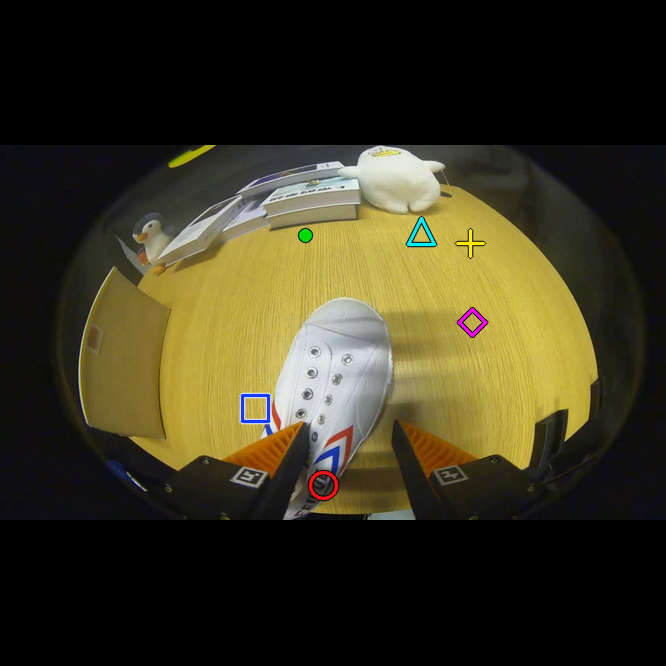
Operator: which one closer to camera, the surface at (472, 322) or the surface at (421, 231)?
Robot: surface at (472, 322)
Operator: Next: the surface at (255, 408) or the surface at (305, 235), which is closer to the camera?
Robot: surface at (255, 408)
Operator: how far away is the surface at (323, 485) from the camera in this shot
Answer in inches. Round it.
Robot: 4
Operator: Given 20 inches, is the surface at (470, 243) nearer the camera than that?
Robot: yes
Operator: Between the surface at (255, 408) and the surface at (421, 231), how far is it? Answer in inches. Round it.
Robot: 15
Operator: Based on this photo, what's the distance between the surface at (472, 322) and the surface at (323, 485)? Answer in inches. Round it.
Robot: 9
